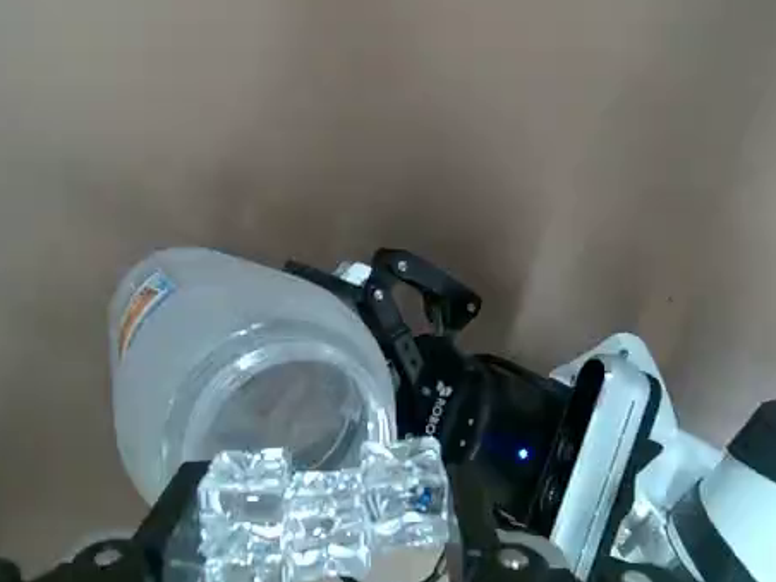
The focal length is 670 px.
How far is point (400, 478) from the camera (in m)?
0.142
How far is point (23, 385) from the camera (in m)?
0.370
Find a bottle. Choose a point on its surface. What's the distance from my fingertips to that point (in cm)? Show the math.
Where the fingertips would meet: at (331, 493), depth ≈ 15.6 cm
Bottle: at (236, 357), depth ≈ 17.8 cm
Ahead = object depth - fingertip depth = 17.8 - 15.6 = 2.2 cm
Right of the fingertips ≈ -2.7 cm
Down from the fingertips ≈ -2.9 cm
Total distance = √(ahead² + right² + down²) = √(2.2² + (-2.7)² + (-2.9)²) = 4.5 cm
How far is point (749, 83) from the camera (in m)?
0.558
